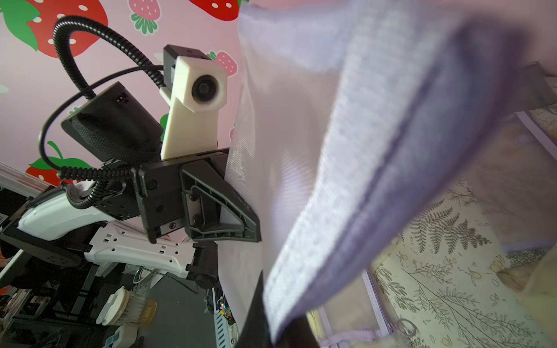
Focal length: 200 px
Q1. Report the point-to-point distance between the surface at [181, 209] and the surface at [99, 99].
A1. 11.1 centimetres.

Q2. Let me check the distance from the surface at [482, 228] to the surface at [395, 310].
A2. 18.1 centimetres.

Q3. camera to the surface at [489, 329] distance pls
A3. 24.9 centimetres.

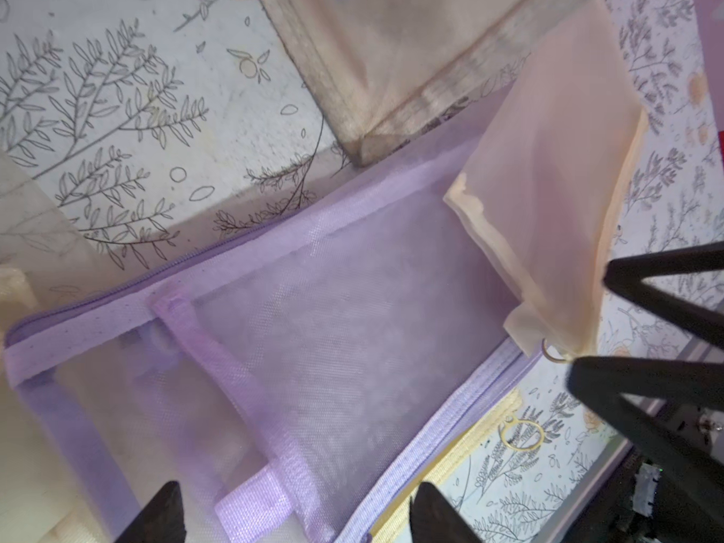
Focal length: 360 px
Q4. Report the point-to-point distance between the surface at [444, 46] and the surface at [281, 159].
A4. 7.4 centimetres.

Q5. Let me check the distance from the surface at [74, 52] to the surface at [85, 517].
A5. 16.0 centimetres.

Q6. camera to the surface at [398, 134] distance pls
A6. 17.9 centimetres.

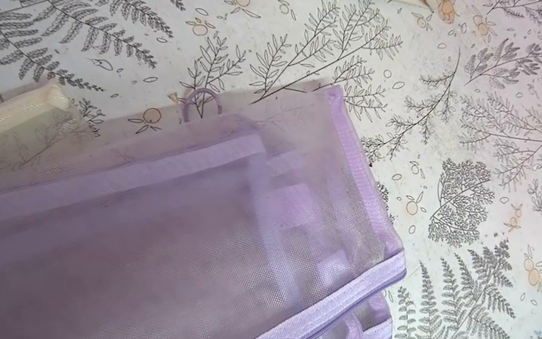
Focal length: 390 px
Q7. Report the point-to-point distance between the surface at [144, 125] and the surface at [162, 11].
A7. 6.4 centimetres.

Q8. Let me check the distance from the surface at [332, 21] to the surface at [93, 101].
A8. 15.1 centimetres.

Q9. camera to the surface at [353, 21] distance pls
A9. 26.8 centimetres.

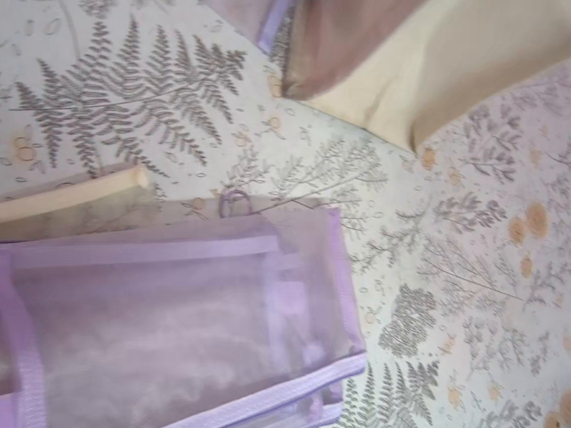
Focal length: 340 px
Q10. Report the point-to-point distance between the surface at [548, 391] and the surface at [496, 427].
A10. 9.1 centimetres.

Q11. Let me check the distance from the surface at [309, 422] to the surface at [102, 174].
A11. 21.4 centimetres.

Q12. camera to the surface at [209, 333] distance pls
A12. 20.4 centimetres.

